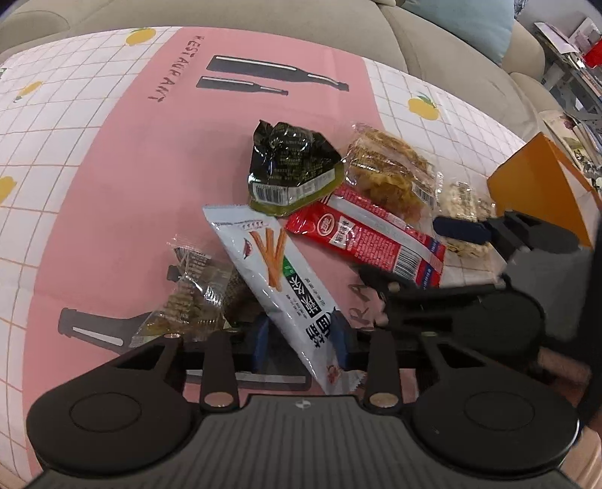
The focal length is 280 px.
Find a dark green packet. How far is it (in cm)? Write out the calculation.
Location: (295, 167)
Endpoints: (250, 165), (343, 177)
Size in the image = √((343 − 250)² + (177 − 165)²) = 94 px
Physical size ≈ 7.1 cm
Distance from the camera = focal length × physical size / size in the image = 280 × 7.1 / 94 = 21.1 cm
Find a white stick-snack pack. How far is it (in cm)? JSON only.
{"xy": [268, 260], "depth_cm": 15.3}
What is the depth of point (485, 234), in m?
0.167
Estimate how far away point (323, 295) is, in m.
0.163
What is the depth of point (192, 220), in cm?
19.0
